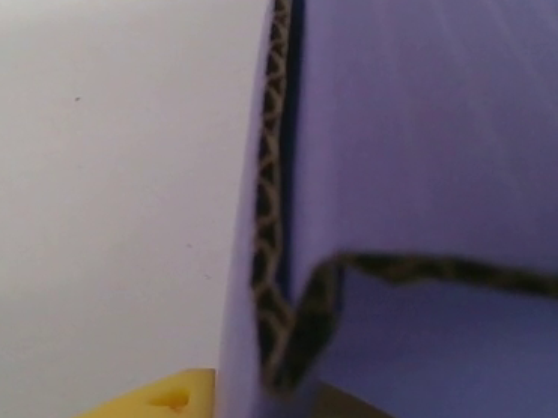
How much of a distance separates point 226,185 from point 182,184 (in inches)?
0.44

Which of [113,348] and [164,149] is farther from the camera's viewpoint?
[164,149]

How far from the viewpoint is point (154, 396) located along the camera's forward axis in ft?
0.265

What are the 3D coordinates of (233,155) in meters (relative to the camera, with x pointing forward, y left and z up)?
(0.156, 0.012, 0.014)

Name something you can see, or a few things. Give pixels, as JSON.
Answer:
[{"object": "paper box", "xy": [468, 122]}]

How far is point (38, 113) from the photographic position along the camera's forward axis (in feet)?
0.510

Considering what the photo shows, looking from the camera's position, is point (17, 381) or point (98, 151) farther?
point (98, 151)

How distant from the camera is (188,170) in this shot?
0.152 metres

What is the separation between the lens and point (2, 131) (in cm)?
15.1

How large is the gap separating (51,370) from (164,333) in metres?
0.026

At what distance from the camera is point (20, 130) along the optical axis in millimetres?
152

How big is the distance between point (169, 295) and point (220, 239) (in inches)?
0.73

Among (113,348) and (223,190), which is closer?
(113,348)

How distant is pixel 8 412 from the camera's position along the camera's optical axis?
12.0 centimetres

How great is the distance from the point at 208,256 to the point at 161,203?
1.8 centimetres

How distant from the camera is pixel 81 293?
0.134 m

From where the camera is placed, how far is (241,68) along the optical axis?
0.559 ft

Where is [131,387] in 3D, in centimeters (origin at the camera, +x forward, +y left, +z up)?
(12.6, 3.2, -3.8)
